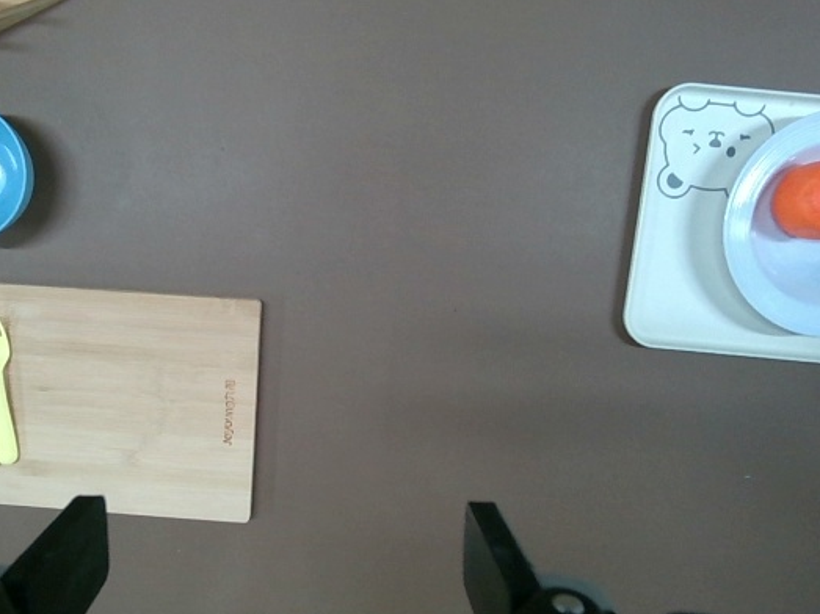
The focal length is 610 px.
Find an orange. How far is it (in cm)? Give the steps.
Position in the image: (798, 190)
Edge pixels: (796, 166), (796, 237)
Span in the image = 237 - 166 = 71 px
Physical span ≈ 6.8 cm
Depth = focal length * physical span / span in the image = 610 * 6.8 / 71 = 58.4 cm
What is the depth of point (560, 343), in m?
0.632
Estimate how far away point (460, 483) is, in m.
0.651
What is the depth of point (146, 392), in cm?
63.1
